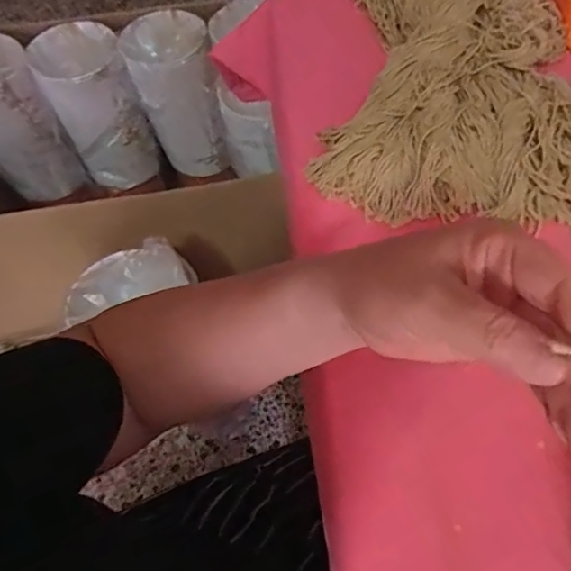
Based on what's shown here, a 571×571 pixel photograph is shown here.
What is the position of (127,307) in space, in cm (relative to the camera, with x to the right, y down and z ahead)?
(-10.1, 1.4, 36.3)

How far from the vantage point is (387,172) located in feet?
1.378

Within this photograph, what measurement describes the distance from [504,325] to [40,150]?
1.178 metres

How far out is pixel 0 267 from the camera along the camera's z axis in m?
0.941

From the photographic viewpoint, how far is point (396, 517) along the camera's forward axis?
0.325m

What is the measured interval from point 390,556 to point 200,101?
99.2 cm

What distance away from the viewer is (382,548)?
0.320 meters

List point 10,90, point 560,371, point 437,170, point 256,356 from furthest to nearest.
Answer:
point 10,90 → point 437,170 → point 256,356 → point 560,371

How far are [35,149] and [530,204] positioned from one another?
1061mm

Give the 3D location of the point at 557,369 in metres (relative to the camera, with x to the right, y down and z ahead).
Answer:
(0.095, 0.030, 0.180)

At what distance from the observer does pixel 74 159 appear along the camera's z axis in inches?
47.17

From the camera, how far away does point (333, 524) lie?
1.088 ft

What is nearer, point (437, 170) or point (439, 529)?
point (439, 529)

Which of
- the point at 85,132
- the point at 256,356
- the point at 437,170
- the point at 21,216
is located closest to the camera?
the point at 256,356

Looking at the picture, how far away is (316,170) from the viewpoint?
17.18 inches

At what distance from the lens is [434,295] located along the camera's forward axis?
0.645 ft

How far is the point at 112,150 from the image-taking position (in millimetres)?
1195

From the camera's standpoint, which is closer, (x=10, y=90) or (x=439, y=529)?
(x=439, y=529)

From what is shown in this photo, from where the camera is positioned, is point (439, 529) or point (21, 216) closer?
point (439, 529)

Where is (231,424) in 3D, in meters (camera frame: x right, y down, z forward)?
(-0.105, 0.283, 1.127)

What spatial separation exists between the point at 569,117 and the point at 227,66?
1.300ft

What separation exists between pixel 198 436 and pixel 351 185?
0.817 m

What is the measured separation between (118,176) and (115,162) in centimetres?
3.7
